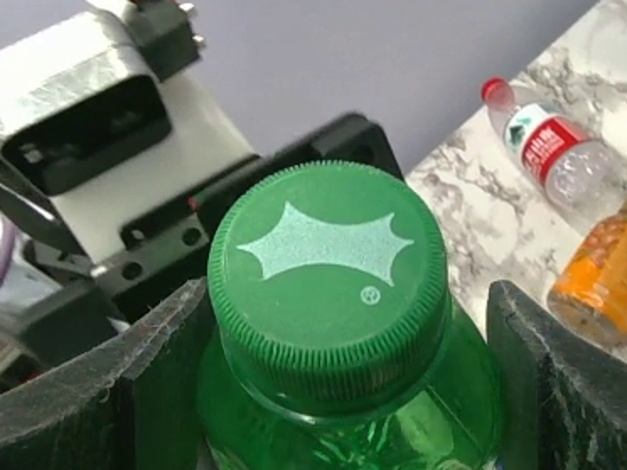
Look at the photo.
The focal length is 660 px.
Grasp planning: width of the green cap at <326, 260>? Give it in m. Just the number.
0.039
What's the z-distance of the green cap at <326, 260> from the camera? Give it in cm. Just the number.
11.2
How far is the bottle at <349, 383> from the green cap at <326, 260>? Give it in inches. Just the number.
0.8
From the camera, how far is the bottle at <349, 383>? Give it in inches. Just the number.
4.1
